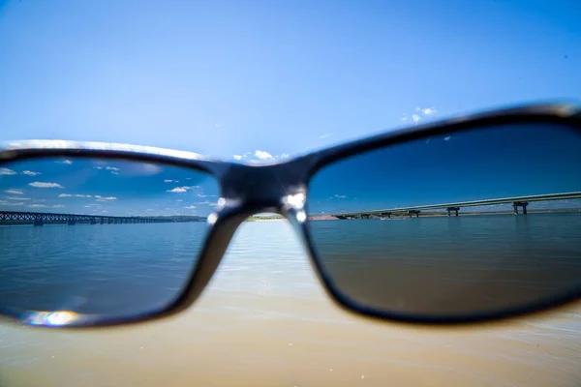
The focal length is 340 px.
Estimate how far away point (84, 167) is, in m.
0.090
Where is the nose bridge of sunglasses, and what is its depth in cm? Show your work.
Location: (264, 188)
Opposite edges: (222, 185), (305, 192)
Span in the image = sqrt((305 - 222)^2 + (192 - 185)^2) = 83 px
Actual span ≈ 1.9 cm
Depth = focal length * actual span / span in the image = 340 * 1.9 / 83 = 7.8 cm
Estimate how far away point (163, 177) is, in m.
0.091
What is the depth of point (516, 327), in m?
0.065
